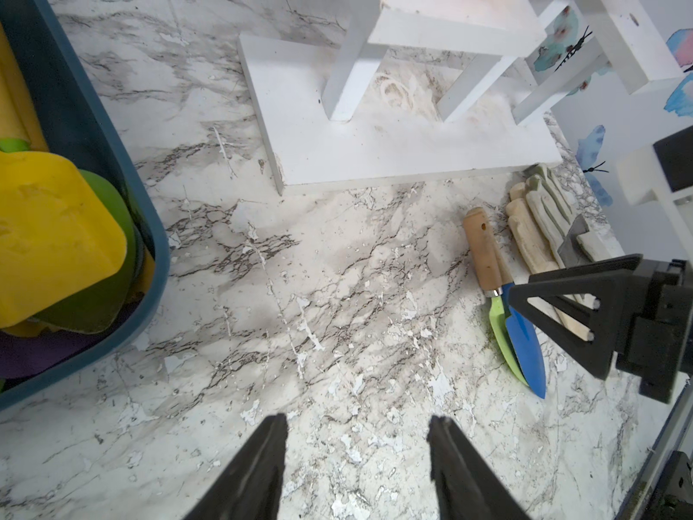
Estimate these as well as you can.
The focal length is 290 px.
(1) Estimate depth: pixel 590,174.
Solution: Approx. 58.5 cm.
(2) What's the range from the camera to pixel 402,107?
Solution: Approx. 34.5 cm.
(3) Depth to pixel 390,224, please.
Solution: Approx. 30.4 cm.
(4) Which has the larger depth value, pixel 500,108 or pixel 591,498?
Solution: Pixel 500,108.
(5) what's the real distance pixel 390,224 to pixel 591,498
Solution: Approx. 35.6 cm.
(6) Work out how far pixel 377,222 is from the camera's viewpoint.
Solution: Approx. 29.7 cm.
